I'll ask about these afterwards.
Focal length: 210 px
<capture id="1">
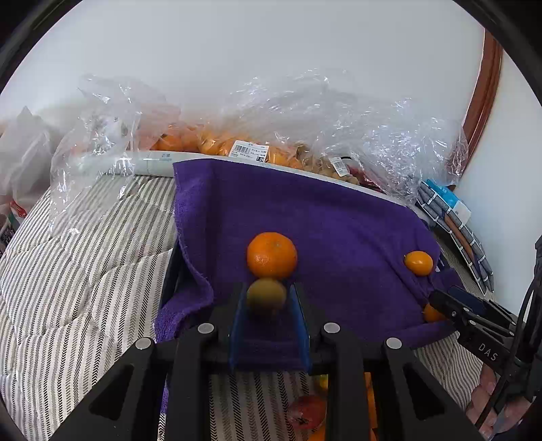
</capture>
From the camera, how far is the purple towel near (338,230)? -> Approximately 23.9 centimetres.
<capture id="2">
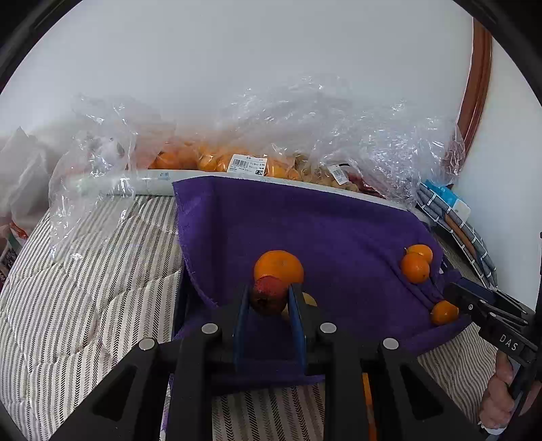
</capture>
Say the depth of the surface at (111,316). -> Approximately 12.0 centimetres.
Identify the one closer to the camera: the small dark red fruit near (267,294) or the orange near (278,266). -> The small dark red fruit.
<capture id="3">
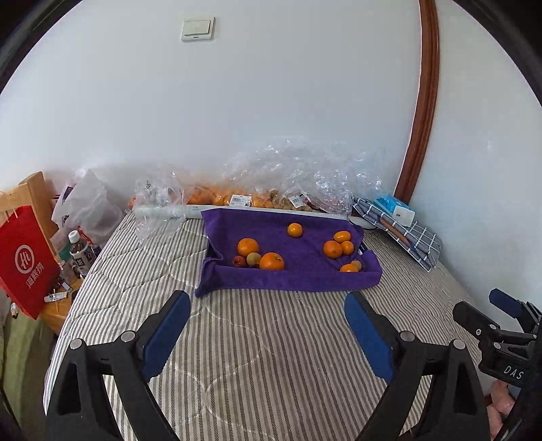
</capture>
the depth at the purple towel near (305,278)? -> Approximately 33.2 centimetres.
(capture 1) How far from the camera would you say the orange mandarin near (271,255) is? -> Approximately 15.2 centimetres.
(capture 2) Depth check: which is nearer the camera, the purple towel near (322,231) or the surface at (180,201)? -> The surface at (180,201).
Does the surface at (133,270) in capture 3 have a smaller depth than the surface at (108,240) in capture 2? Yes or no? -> No.
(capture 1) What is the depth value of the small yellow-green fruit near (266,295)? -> Approximately 12.6 centimetres.
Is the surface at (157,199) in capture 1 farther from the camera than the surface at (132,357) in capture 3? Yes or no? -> Yes.
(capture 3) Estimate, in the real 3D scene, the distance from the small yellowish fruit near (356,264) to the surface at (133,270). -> Approximately 42.6 centimetres.
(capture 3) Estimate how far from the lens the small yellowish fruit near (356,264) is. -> Approximately 38.0 centimetres.
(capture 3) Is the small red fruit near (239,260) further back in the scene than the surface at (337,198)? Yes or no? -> No.
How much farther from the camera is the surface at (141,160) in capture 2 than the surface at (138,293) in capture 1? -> 9.0 centimetres.
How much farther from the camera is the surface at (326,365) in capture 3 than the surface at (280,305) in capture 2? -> 11.4 centimetres.
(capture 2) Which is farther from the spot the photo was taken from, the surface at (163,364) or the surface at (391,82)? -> The surface at (391,82).
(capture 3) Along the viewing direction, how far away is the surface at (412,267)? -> Approximately 43.9 centimetres.
